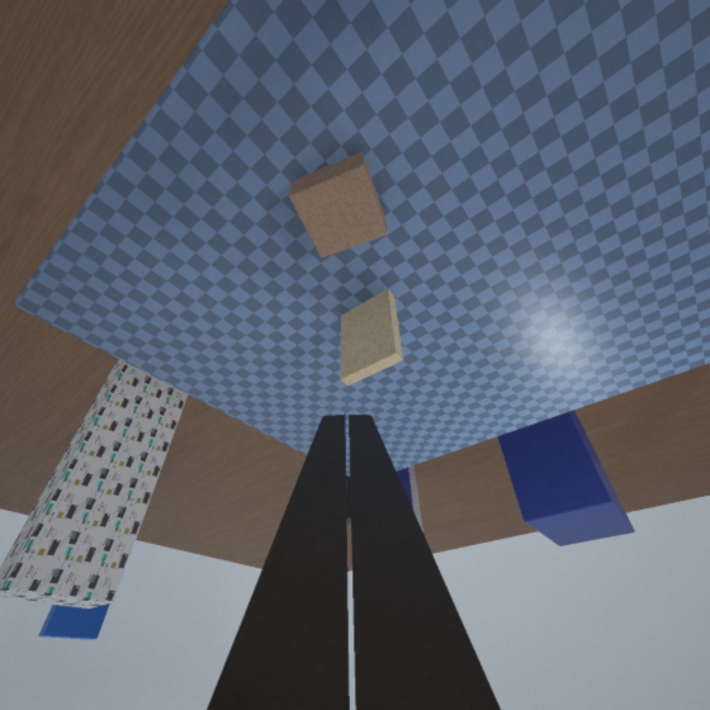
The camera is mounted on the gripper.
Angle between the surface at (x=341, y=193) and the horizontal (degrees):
0 deg
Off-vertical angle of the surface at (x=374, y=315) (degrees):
0 deg
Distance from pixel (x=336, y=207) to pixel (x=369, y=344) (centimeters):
15.1 cm
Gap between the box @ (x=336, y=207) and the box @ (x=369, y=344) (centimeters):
8.9 cm
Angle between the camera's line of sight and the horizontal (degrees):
42 deg
